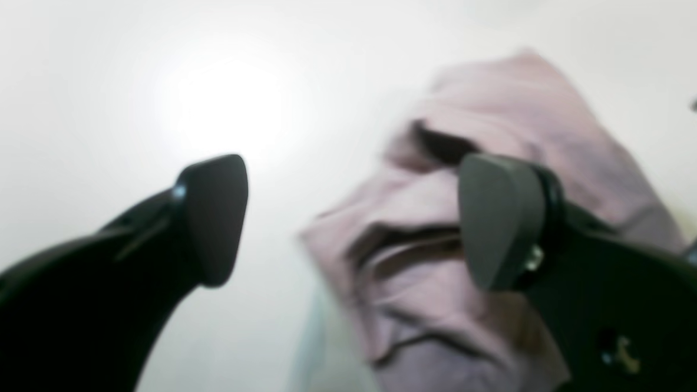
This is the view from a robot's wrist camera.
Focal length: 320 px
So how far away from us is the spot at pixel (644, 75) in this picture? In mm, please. It's roughly 221 mm from the lens.
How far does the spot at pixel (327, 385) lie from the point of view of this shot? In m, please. The spot at pixel (327, 385) sits about 0.19 m away.
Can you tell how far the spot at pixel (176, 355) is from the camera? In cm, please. About 19 cm from the camera.
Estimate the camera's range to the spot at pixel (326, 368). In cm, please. The camera is 19 cm from the spot at pixel (326, 368).
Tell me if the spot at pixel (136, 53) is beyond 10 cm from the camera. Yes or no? Yes
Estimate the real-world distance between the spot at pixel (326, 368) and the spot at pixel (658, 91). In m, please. roughly 0.30 m
